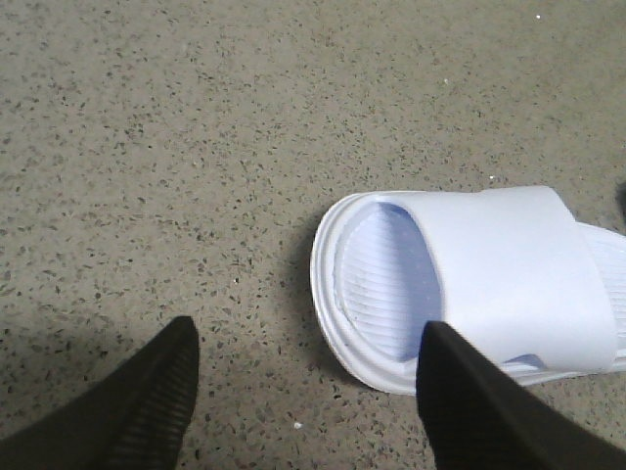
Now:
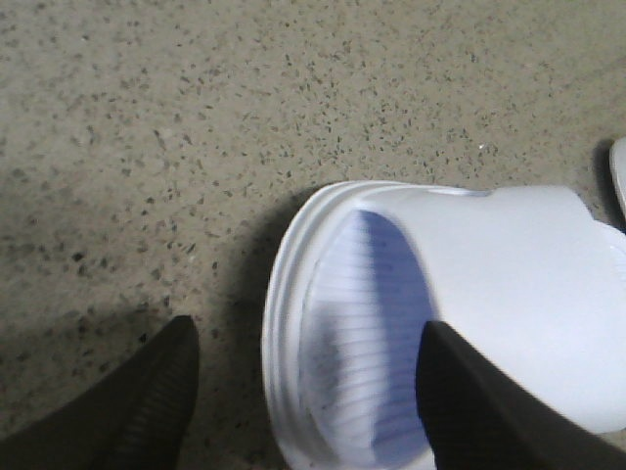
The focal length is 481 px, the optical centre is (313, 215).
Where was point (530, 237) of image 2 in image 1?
[509, 211]
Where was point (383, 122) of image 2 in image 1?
[403, 158]
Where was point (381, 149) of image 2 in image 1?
[402, 176]
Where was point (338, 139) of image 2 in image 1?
[367, 169]
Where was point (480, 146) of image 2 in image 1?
[490, 176]
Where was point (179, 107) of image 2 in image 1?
[255, 148]
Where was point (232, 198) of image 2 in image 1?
[291, 202]
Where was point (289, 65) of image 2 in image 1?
[328, 122]
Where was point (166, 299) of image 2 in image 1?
[249, 260]
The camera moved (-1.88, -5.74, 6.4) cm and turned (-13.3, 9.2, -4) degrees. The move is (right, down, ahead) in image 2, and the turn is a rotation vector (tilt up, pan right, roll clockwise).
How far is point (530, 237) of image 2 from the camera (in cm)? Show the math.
In image 1: (509, 211)
Lens distortion: small
With the camera's turn undone = (509, 211) rotated by (13.3, -9.2, 4) degrees = (431, 111)
Parallax in y = 111 − 237 = -126 px
Pixels from centre = 111 − 215 = -104 px
Depth = (focal length × move down − pixels from centre × move ahead) ÷ parallax = (481 × (-5.74) − (-104) × 6.4) ÷ (-126) = (-2760.94 − (-665.6)) ÷ (-126) = -2095.34 ÷ (-126) = 16.6 cm
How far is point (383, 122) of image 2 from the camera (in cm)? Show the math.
In image 1: (403, 158)
Lens distortion: small
With the camera's turn undone = (403, 158) rotated by (13.3, -9.2, 4) degrees = (335, 46)
Parallax in y = 46 − 122 = -76 px
Pixels from centre = 46 − 215 = -169 px
Depth = (focal length × move down − pixels from centre × move ahead) ÷ parallax = (481 × (-5.74) − (-169) × 6.4) ÷ (-76) = (-2760.94 − (-1081.6)) ÷ (-76) = -1679.34 ÷ (-76) = 22.1 cm
